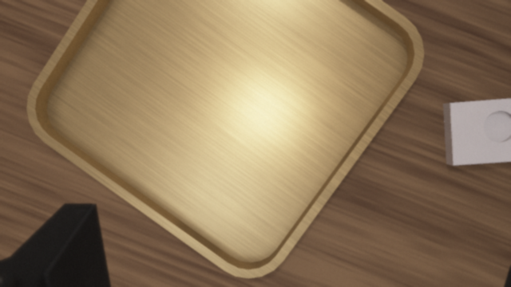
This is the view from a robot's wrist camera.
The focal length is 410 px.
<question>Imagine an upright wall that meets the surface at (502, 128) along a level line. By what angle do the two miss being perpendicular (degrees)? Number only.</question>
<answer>0</answer>
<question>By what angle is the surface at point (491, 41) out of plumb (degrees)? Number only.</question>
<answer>90</answer>
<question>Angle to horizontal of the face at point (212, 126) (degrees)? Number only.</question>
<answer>0</answer>
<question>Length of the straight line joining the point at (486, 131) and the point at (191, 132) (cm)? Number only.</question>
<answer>22</answer>
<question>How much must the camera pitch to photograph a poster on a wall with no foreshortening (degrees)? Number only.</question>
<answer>85</answer>
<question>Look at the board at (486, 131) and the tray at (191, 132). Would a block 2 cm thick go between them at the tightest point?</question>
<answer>Yes.</answer>
